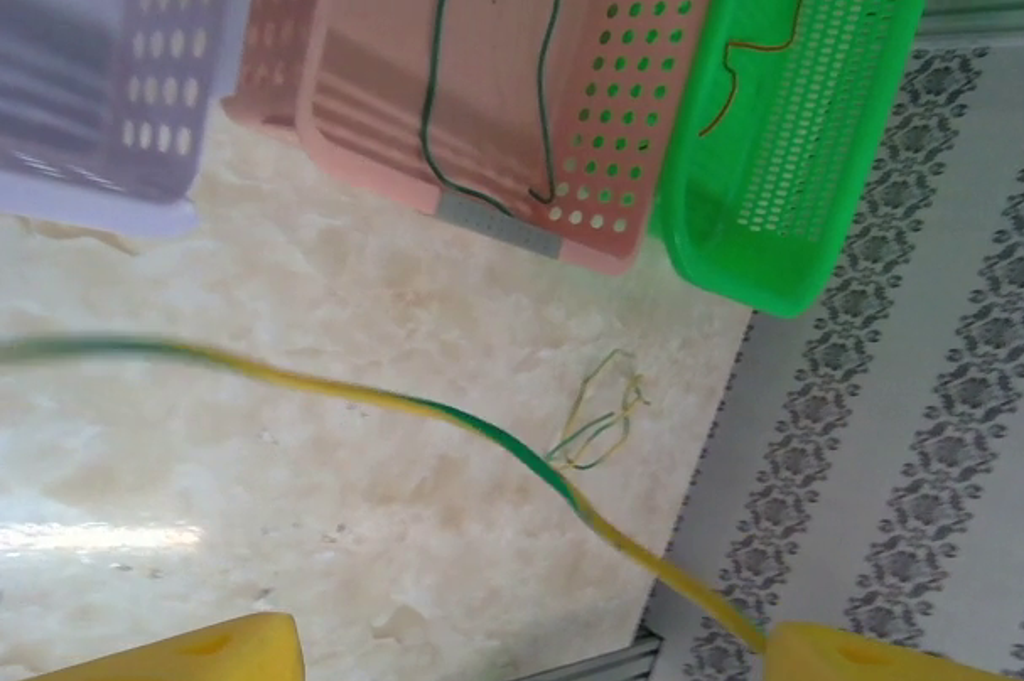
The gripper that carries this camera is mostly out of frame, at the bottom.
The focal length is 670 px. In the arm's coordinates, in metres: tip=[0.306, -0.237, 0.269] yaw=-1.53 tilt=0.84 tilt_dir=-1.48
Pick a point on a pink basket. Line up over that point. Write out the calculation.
Pink basket: pixel (334, 66)
Going straight down, the gripper lands at: (41, 316)
Offset right in the image ≈ 0.133 m
Offset up in the image ≈ 0.091 m
Image right, in the arm's axes = (cos(yaw), sin(yaw)) = (cos(-1.53), sin(-1.53)) = (0.041, -0.999)
Image up, in the arm's axes = (-sin(yaw), cos(yaw)) = (0.999, 0.041)
Move = offset right * image right + offset up * image up = 0.133 * (0.041, -0.999) + 0.091 * (0.999, 0.041) = (0.096, -0.129) m
Target = tip + move = (0.306, -0.237) + (0.096, -0.129) = (0.402, -0.366) m
Distance to move = sqrt(0.096^2 + (-0.129)^2) = 0.161 m
Lined up to begin with (within 0.02 m)? 0.161 >= 0.02, so no
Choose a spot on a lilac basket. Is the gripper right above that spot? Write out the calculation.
Lilac basket: pixel (110, 81)
Going straight down, the gripper lands at: (41, 316)
Offset right in the image ≈ 0.039 m
Offset up in the image ≈ 0.081 m
Image right, in the arm's axes = (cos(yaw), sin(yaw)) = (cos(-1.53), sin(-1.53)) = (0.041, -0.999)
Image up, in the arm's axes = (-sin(yaw), cos(yaw)) = (0.999, 0.041)
Move = offset right * image right + offset up * image up = 0.039 * (0.041, -0.999) + 0.081 * (0.999, 0.041) = (0.083, -0.036) m
Target = tip + move = (0.306, -0.237) + (0.083, -0.036) = (0.389, -0.273) m
Distance to move = sqrt(0.083^2 + (-0.036)^2) = 0.090 m
Lined up (within 0.02 m)? 0.090 >= 0.02, so no
